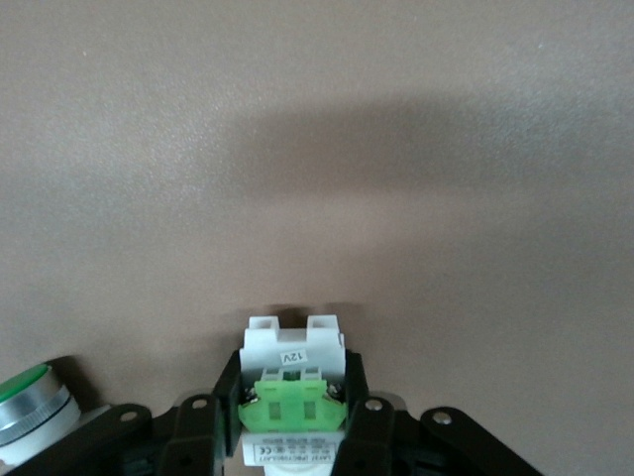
Measured from the camera, the green cap at (20, 382) is 14.3 cm away.
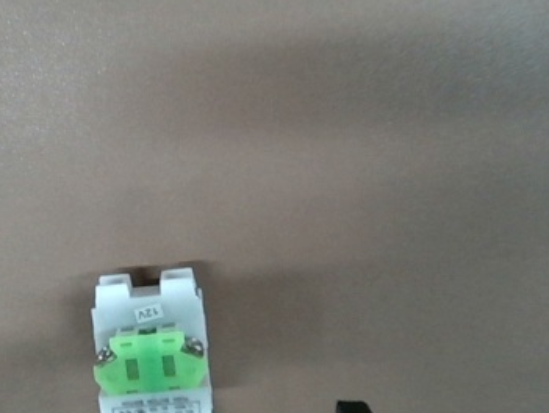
Measured from the camera, the surface at (58, 180) is 20.3 cm away.
